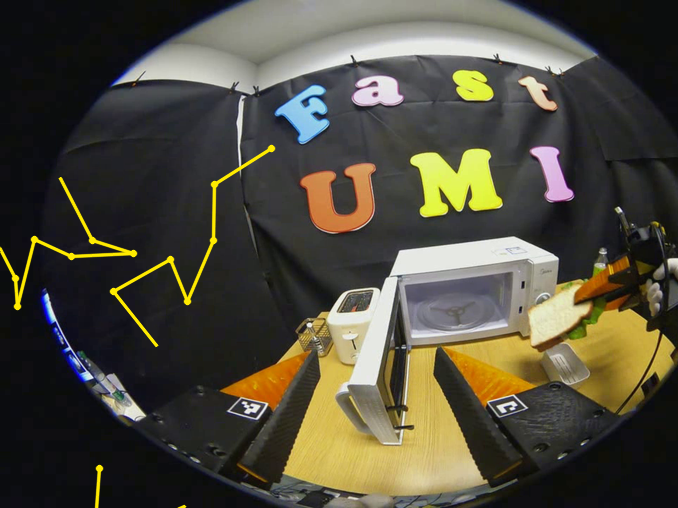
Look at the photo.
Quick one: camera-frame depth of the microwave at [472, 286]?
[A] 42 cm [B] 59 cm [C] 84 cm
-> B
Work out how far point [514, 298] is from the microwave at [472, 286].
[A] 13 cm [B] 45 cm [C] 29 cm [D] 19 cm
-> D
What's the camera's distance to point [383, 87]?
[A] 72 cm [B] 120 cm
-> A
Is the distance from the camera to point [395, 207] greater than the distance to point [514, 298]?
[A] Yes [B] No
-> A
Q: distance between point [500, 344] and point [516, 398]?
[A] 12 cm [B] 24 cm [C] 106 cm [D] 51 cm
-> D
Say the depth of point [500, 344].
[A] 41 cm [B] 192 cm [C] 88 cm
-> A
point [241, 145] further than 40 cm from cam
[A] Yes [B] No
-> A
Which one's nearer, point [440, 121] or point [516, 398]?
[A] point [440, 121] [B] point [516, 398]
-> B
